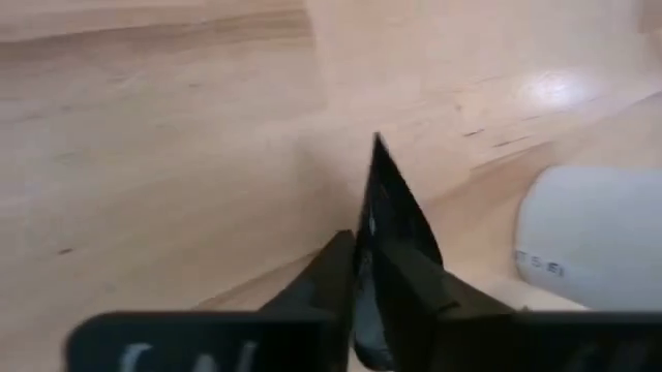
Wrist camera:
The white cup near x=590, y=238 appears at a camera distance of 6 inches.
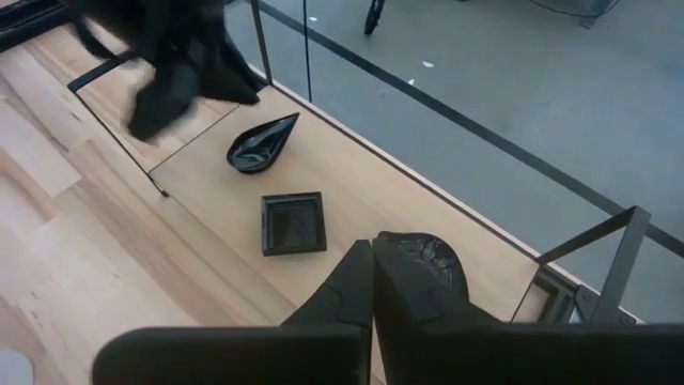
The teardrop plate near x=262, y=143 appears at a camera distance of 16 inches.
